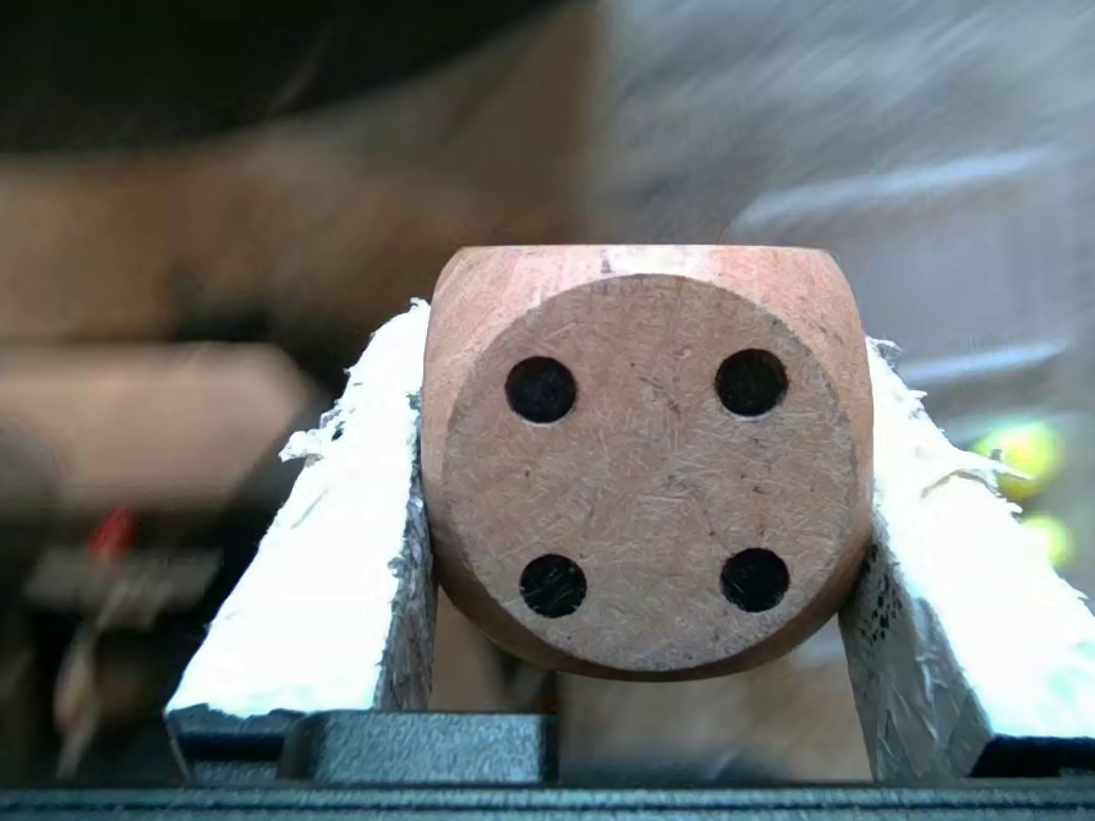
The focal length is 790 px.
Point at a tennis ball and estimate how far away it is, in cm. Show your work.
Position in the image: (1027, 443)
Opposite edges: (1008, 427), (1046, 486)
Size in the image = sqrt((1046 - 1008)^2 + (486 - 427)^2) = 70 px
True size ≈ 6.7 cm
Distance from the camera = focal length * true size / size in the image = 790 * 6.7 / 70 = 75.6 cm
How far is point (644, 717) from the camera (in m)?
0.769
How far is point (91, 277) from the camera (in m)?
0.750
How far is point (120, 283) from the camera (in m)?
0.749
